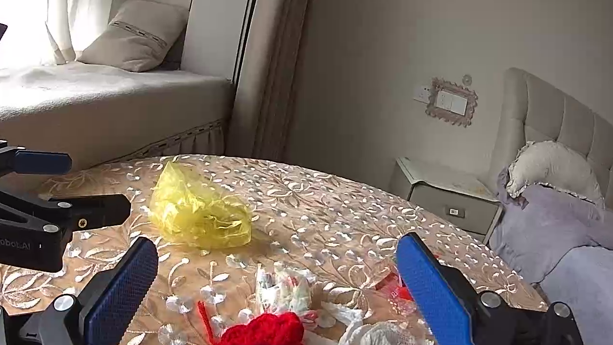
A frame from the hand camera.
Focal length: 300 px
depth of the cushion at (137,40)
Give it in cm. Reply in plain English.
The cushion at (137,40) appears at a camera distance of 97.4 cm.
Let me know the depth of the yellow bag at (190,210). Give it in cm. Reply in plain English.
The yellow bag at (190,210) has a depth from the camera of 29.2 cm.
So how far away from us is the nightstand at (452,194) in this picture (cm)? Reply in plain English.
The depth of the nightstand at (452,194) is 105.7 cm.
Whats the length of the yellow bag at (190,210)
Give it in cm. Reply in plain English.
In the real world, the longest dimension of the yellow bag at (190,210) is about 12.1 cm.
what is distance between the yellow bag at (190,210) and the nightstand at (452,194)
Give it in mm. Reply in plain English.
The distance from the yellow bag at (190,210) to the nightstand at (452,194) is 1116 mm.
